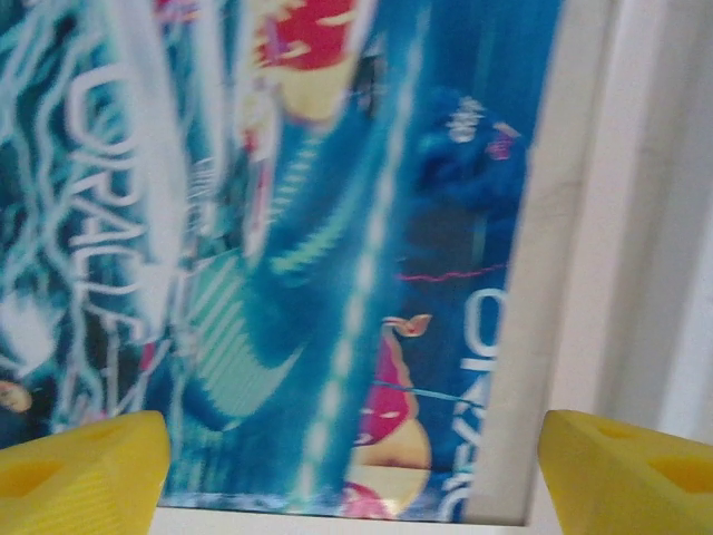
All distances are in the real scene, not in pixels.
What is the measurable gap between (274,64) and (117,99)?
5.8 centimetres

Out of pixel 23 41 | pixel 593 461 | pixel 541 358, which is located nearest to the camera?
pixel 593 461

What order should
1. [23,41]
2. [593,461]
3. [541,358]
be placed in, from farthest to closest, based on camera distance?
[541,358] → [23,41] → [593,461]

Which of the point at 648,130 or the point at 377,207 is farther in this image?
the point at 648,130

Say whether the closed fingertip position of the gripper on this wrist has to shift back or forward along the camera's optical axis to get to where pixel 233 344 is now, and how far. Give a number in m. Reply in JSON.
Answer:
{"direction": "forward", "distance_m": 0.073}

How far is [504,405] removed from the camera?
0.193 metres

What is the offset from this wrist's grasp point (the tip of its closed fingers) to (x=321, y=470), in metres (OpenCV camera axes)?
(-0.012, 0.046, 0.081)

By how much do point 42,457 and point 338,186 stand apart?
128mm

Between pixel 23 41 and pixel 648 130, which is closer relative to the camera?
pixel 23 41

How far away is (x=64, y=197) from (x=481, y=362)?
17.4cm

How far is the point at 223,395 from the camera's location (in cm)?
16.6

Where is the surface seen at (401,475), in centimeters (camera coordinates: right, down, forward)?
(2.1, 8.6, 18.2)

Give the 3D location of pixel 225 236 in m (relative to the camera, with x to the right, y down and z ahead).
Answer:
(-0.047, -0.012, 0.164)

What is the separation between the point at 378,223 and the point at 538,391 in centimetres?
10.6

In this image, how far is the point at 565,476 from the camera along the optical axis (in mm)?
83

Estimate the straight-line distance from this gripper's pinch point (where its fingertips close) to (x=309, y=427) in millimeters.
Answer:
86

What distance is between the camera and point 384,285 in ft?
0.583

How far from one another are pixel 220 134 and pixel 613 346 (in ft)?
0.648

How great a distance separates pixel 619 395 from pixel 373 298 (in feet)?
0.432

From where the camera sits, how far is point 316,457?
0.570ft

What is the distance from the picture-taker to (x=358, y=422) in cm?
17.7

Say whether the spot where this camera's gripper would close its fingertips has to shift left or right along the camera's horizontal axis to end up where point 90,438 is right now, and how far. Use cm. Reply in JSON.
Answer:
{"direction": "left", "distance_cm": 4.7}

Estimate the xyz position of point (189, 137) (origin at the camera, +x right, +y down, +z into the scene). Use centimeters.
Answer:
(-5.9, -4.8, 16.1)

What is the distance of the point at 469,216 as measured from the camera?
0.185m

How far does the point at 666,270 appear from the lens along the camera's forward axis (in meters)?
0.209

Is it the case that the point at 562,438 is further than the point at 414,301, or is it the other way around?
the point at 414,301

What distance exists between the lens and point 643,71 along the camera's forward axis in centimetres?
20.3
